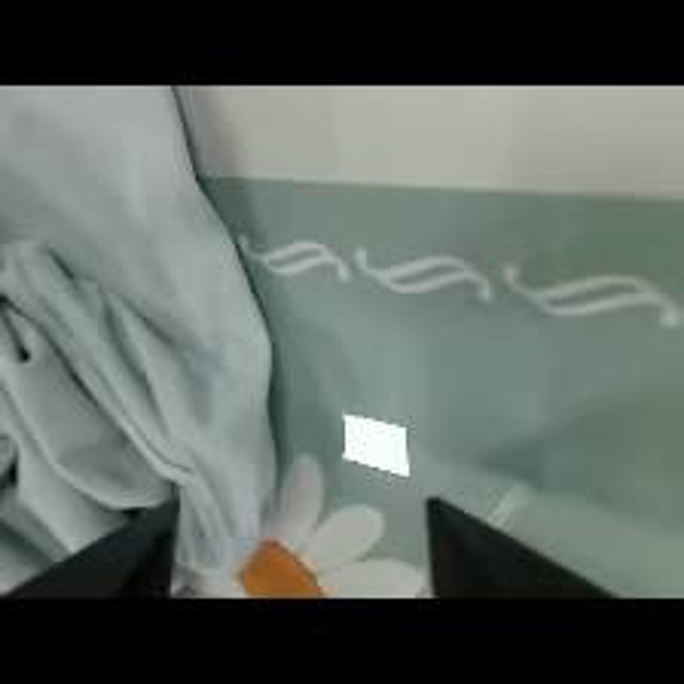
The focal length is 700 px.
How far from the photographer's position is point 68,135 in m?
0.211

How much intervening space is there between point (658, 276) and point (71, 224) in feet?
0.579

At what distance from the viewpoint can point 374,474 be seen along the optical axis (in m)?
0.192

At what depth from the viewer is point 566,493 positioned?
15.6cm

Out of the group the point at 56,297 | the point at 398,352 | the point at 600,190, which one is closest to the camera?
the point at 600,190

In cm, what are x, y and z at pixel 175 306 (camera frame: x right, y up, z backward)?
(-3.7, 2.3, -21.7)

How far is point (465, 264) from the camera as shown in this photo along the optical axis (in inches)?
5.95

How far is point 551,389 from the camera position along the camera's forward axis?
0.149 metres

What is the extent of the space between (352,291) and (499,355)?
0.131ft

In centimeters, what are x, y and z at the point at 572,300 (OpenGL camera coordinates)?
(5.5, 1.6, -13.9)

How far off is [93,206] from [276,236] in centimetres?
7.2

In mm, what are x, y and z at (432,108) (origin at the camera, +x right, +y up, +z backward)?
(28, 55, -143)

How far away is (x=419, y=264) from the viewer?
158mm

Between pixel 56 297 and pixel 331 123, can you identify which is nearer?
pixel 331 123

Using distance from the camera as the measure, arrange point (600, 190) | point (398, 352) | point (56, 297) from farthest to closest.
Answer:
point (56, 297)
point (398, 352)
point (600, 190)

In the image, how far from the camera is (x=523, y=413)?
15.6 centimetres

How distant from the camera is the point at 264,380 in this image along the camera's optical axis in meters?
0.205

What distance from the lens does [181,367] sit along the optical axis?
0.219 metres

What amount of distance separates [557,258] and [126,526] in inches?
4.52

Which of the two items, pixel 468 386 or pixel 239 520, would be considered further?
pixel 239 520

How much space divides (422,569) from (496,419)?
55mm

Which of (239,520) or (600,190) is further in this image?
(239,520)

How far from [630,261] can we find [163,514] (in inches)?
4.80
